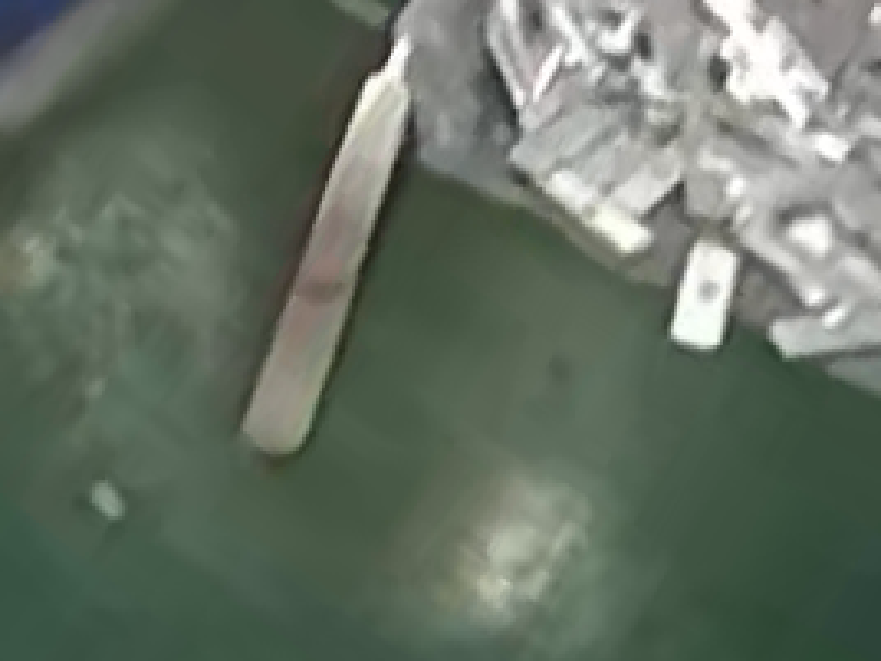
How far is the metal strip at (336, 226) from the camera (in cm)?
34.5
